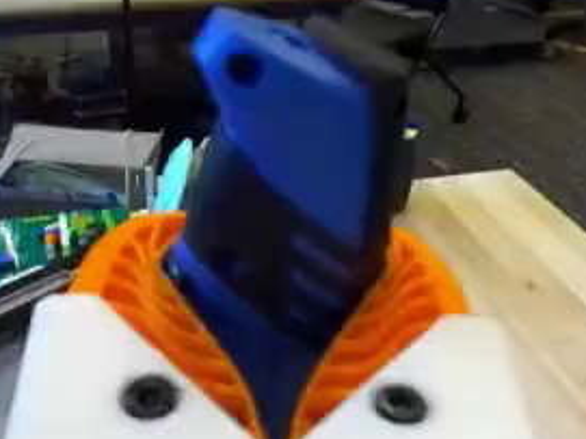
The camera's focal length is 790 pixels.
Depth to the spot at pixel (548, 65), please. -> 4.280 metres
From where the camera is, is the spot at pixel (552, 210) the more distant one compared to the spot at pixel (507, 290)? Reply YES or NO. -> YES
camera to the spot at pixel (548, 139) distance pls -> 3.453 metres
